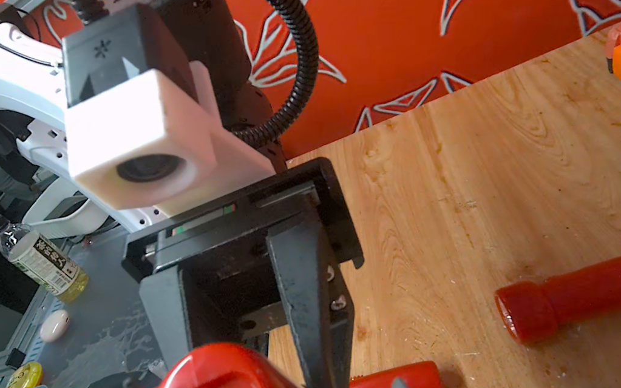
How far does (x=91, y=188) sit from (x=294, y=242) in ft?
0.242

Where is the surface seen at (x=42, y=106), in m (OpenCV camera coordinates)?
(-0.263, -0.080, 0.370)

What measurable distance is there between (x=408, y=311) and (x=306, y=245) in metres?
0.333

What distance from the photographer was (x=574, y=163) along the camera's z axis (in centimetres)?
49.1

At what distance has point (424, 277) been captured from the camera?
0.471 metres

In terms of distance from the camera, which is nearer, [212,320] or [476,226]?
[212,320]

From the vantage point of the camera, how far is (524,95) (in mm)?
596

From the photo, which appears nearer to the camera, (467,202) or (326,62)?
(467,202)

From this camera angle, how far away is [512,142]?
549 millimetres

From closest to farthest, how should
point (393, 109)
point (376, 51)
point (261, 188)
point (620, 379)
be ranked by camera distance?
point (261, 188) → point (620, 379) → point (376, 51) → point (393, 109)

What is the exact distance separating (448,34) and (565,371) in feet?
1.562

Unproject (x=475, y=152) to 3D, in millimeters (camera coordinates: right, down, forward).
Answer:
(213, -52, 565)

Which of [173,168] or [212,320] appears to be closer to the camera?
[173,168]

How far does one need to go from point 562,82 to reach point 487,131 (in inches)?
4.46

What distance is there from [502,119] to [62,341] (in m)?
0.774

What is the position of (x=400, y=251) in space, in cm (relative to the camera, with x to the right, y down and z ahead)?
(10.4, 6.4, 50.8)

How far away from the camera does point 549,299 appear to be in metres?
0.368

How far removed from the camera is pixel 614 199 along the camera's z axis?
1.461ft

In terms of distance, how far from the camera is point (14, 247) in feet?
2.209

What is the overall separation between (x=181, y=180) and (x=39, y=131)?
1.289ft

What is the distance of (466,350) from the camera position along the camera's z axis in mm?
404

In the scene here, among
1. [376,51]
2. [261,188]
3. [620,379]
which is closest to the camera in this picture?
[261,188]

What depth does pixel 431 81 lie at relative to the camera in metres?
0.709
